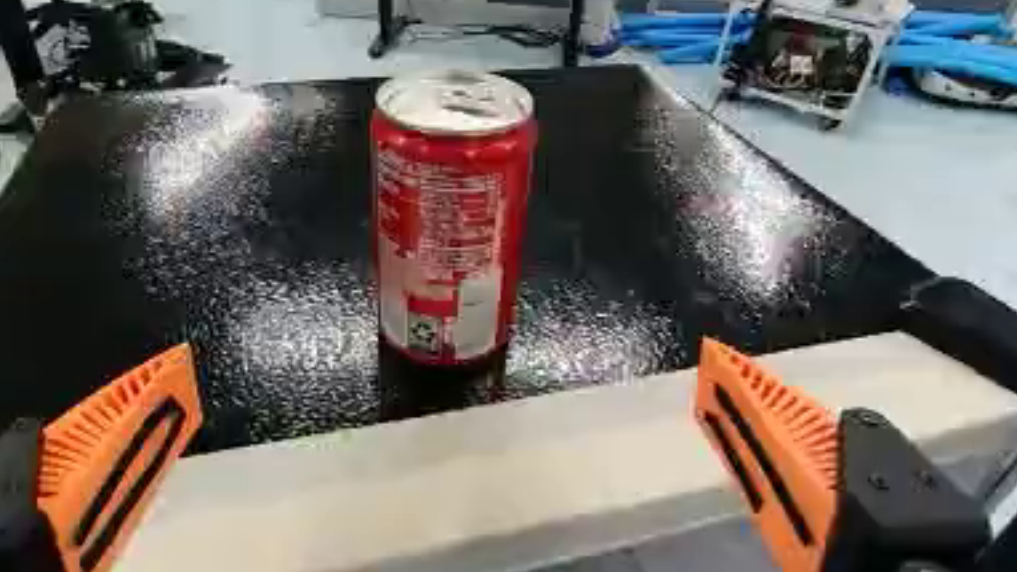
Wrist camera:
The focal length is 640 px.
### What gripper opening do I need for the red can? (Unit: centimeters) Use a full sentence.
The breadth of the red can is about 5.3cm.

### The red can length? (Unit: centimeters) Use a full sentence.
At full length, the red can measures close to 11.1cm.

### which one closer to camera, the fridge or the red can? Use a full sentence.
Between the fridge and the red can, the one more in the foreground is the red can.

